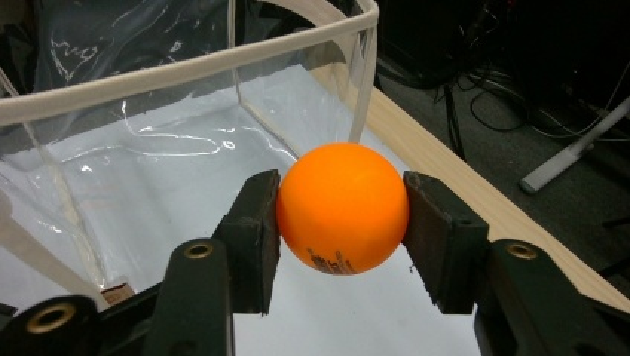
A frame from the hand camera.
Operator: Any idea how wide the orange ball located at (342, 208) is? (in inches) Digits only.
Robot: 1.3
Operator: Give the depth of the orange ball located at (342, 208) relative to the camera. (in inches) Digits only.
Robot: 2.8
